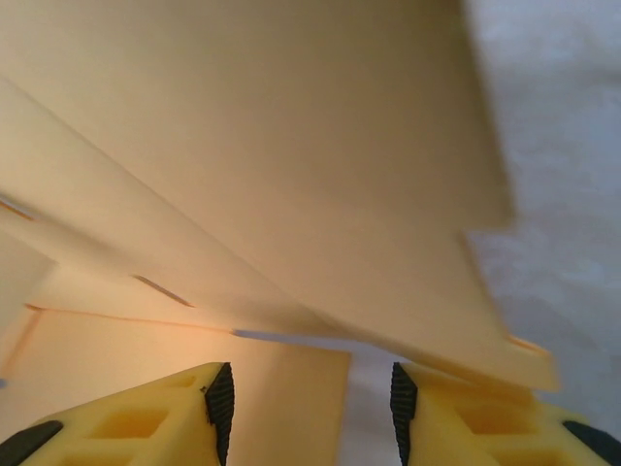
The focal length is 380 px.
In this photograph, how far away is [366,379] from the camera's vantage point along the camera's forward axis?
15.3 cm

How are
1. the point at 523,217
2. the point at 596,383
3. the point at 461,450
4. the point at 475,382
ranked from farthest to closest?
the point at 523,217, the point at 596,383, the point at 475,382, the point at 461,450

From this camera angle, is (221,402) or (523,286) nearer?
(221,402)

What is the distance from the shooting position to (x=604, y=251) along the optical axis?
140mm

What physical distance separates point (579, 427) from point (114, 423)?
0.079 m

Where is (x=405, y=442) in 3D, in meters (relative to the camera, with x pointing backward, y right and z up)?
(-0.083, 0.021, -0.045)

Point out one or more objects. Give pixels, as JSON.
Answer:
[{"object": "paper box", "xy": [251, 146]}]

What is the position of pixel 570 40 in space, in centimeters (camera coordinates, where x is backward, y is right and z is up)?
(-17.0, 11.7, 8.9)

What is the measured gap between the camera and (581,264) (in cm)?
14.1

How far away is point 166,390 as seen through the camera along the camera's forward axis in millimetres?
74

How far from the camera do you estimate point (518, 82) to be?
0.172 metres

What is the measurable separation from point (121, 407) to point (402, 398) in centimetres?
5.7

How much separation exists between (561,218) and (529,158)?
0.029m

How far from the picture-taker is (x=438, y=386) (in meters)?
0.076

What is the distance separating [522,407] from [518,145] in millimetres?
129

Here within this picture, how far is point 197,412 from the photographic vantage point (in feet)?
0.224

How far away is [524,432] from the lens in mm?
63

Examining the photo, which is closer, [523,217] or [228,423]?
[228,423]
